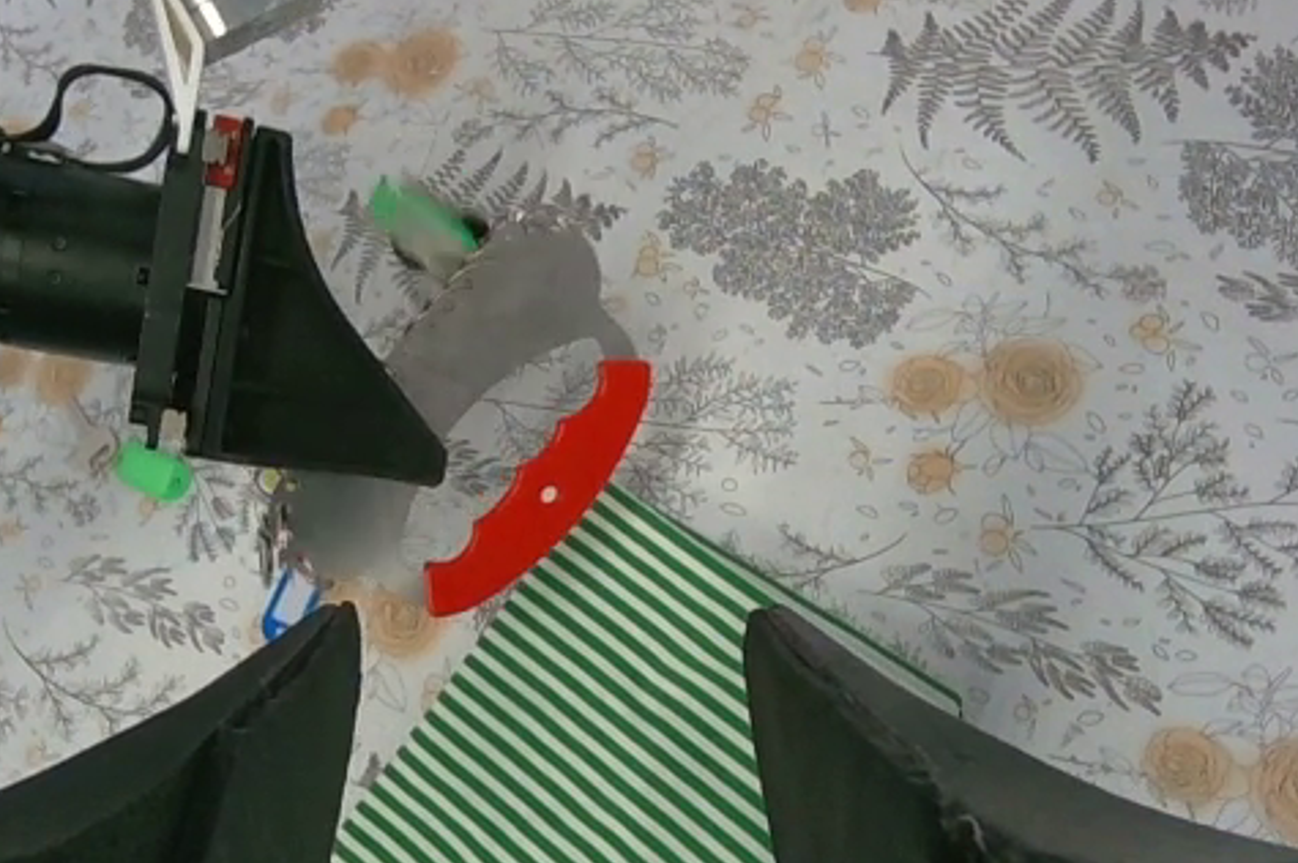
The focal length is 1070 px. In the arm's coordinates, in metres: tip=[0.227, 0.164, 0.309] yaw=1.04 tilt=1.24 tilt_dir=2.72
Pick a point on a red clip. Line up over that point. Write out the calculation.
Red clip: pixel (553, 492)
Spot straight below the gripper: (784, 796)
Error right in the picture ~ -0.064 m
Error up in the picture ~ 0.098 m
Picture right, in the arm's axes = (cos(yaw), sin(yaw)) = (cos(1.04), sin(1.04)) = (0.506, 0.862)
Picture up, in the arm's axes = (-sin(yaw), cos(yaw)) = (-0.862, 0.506)
Move = error right * picture right + error up * picture up = -0.064 * (0.506, 0.862) + 0.098 * (-0.862, 0.506) = (-0.117, -0.006) m
Goal = tip + move = (0.227, 0.164) + (-0.117, -0.006) = (0.110, 0.158) m
Distance to move = sqrt((-0.117)**2 + (-0.006)**2) = 0.117 m
Lined up before the move (within 0.02 m)? 0.117 >= 0.02, so no
